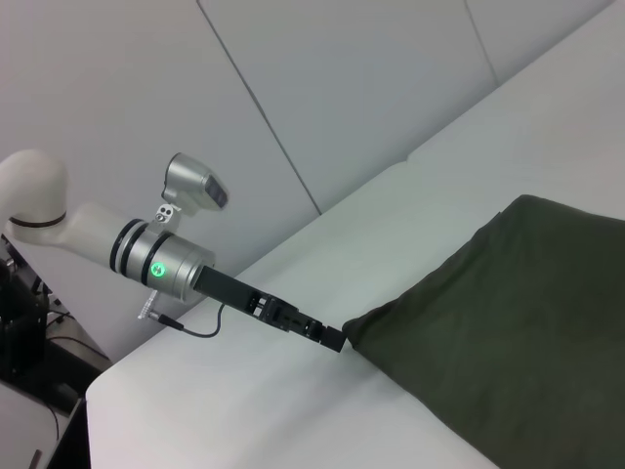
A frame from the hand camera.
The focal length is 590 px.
[INFO] depth reading for the shirt at column 508, row 313: 52.0 centimetres
[INFO] 3D distance between the shirt at column 508, row 313 and the pale panelled wall at column 343, row 88: 53.0 centimetres
[INFO] which farther the pale panelled wall at column 343, row 88 vs the spot at pixel column 25, row 308: the spot at pixel column 25, row 308
[INFO] less depth (the spot at pixel column 144, row 164 vs the spot at pixel column 397, row 406): the spot at pixel column 397, row 406
